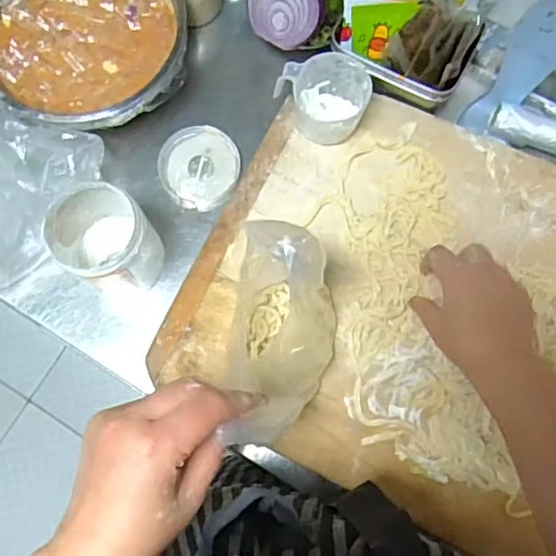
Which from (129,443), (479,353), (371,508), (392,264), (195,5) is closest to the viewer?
(129,443)

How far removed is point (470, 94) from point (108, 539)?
57.8cm

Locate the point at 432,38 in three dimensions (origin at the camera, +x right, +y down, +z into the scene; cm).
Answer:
(14.9, -23.2, 58.8)

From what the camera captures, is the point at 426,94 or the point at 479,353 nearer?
the point at 479,353

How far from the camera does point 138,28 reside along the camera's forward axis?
60.8 cm

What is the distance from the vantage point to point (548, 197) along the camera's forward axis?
60.4cm

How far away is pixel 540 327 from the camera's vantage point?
0.56m

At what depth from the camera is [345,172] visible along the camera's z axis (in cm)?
60.1

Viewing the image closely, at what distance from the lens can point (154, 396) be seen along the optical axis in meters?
0.34

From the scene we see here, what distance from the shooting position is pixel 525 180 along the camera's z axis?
0.61 meters

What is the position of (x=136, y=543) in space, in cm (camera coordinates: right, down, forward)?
(-7.3, 13.7, 31.3)

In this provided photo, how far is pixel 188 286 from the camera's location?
58.0cm

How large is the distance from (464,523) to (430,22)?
18.19 inches

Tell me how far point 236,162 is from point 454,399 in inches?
12.60

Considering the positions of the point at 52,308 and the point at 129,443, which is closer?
the point at 129,443

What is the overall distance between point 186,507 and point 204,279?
0.28 meters

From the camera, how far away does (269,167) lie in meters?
0.61

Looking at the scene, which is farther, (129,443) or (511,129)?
(511,129)

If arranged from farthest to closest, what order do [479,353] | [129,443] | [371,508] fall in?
[479,353] > [371,508] > [129,443]

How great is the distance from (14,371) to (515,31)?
1.19 m

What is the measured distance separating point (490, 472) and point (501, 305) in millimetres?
162

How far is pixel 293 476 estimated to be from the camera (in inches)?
22.79

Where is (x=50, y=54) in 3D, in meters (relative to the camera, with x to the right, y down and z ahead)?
(-0.229, -0.225, 0.600)
